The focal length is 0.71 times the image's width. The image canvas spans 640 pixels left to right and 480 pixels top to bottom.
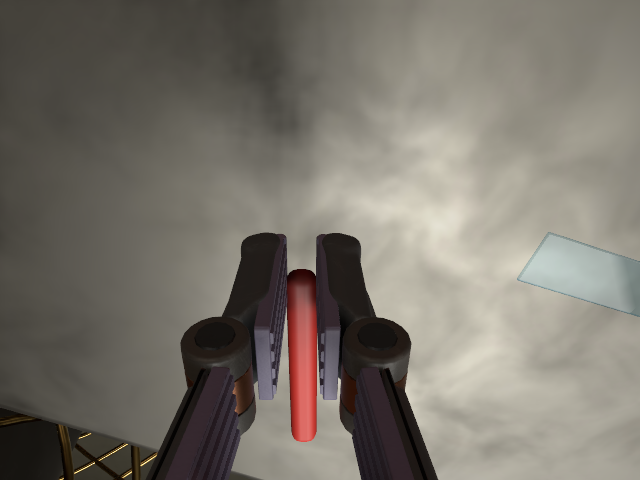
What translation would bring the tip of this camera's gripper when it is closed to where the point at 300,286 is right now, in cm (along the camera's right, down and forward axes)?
(0.0, -0.1, 0.7)

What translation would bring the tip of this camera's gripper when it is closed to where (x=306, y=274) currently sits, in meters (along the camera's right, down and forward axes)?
(0.001, -0.005, 0.008)

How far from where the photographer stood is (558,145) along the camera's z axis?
0.19 m

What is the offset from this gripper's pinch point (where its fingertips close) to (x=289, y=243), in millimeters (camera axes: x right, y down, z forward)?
(-8, -14, 77)

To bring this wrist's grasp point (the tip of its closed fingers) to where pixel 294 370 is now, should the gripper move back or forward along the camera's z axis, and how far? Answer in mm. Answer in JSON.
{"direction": "forward", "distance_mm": 26}

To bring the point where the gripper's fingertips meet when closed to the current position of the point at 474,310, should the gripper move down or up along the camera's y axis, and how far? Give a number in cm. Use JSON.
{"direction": "down", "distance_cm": 2.0}

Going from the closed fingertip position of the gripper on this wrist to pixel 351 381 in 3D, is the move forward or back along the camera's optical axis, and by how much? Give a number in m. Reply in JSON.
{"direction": "back", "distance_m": 0.035}

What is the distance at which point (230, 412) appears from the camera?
0.308 ft

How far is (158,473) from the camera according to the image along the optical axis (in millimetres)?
74

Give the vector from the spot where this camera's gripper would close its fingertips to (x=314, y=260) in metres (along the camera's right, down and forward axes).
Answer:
(0.003, -0.006, 0.082)

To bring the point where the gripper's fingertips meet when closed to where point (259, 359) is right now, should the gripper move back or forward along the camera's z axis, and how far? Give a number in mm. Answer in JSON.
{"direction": "back", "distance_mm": 27}

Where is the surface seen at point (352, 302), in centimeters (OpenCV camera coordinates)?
(0.8, 1.5, 11.2)

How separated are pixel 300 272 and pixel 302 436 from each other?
2.92 inches

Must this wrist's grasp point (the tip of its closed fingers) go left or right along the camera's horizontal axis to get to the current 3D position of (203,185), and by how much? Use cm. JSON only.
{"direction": "left", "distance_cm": 4.4}

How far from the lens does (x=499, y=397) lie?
10.44 inches

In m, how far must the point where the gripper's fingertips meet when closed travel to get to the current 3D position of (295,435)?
0.07

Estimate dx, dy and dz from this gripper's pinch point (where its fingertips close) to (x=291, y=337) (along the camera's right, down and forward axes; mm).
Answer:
(-4, 17, 19)

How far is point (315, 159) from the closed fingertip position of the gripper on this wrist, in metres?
0.07
